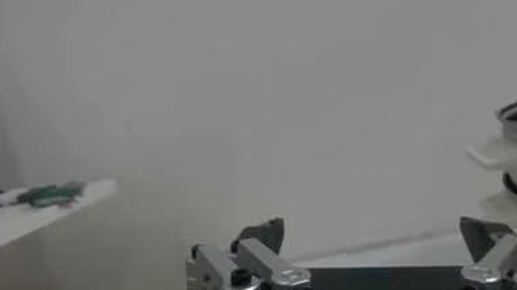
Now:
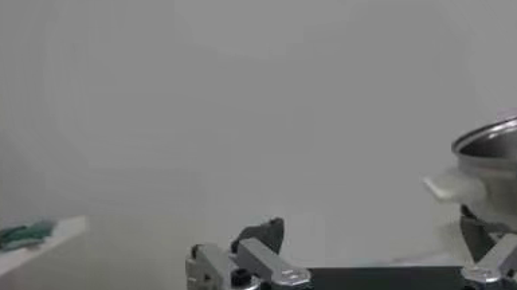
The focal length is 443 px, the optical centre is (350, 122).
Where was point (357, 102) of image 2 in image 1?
[390, 73]
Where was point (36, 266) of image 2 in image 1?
[67, 224]
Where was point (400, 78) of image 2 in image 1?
[435, 49]
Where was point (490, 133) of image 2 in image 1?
out of view
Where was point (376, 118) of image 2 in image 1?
[408, 90]
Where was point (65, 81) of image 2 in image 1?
[94, 44]
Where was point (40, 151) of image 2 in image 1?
[70, 113]
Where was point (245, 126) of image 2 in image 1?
[273, 95]
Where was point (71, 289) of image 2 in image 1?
[99, 252]
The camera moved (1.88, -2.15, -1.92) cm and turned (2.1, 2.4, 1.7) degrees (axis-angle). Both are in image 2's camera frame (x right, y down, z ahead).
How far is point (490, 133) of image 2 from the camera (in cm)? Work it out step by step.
Match in image 1: out of view, so can't triangulate
Depth ≈ 55.2 cm
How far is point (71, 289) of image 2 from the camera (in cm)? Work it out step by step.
Match in image 1: (99, 252)
Lens distortion: small
With the camera's turn undone = (99, 252) rotated by (-2.1, -2.4, -1.7) degrees = (75, 281)
Shift in y = 281 − 289 = -8 px, too small to triangulate
Depth ≈ 75.7 cm
